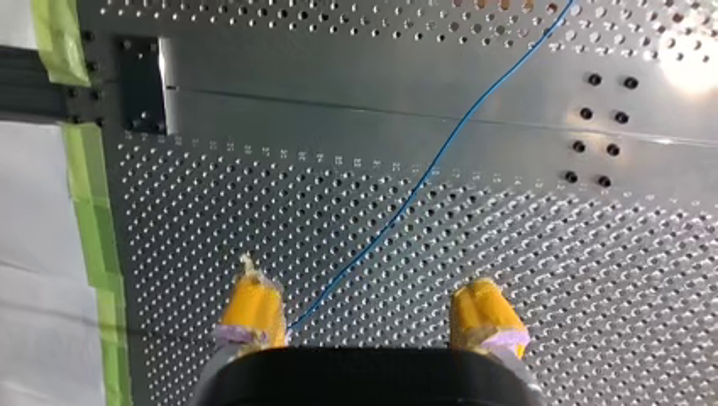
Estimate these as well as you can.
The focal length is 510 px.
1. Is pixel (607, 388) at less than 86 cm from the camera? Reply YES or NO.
YES
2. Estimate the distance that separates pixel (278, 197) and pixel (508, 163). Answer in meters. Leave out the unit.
0.243
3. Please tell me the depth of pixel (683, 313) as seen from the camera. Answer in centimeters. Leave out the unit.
51.5
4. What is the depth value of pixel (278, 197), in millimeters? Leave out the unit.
557
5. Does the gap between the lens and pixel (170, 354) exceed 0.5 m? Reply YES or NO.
YES
